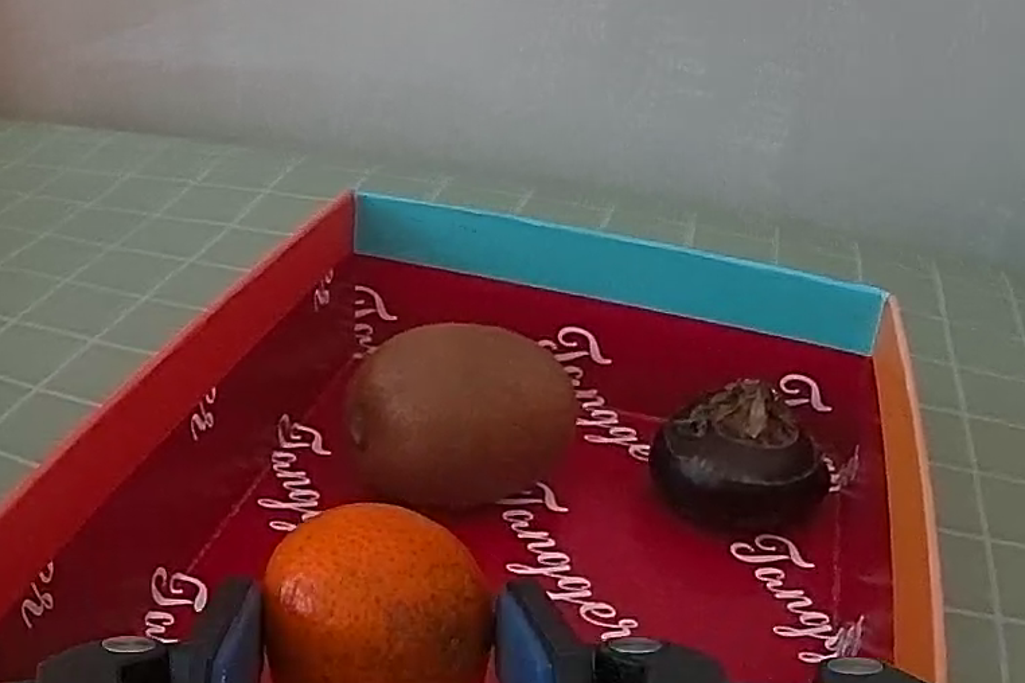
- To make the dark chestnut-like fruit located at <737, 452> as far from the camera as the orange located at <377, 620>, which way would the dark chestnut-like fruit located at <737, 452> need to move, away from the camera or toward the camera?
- toward the camera
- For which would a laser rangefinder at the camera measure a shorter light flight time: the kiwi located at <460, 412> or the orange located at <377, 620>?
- the orange
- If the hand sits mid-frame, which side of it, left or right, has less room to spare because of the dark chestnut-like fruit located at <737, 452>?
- right
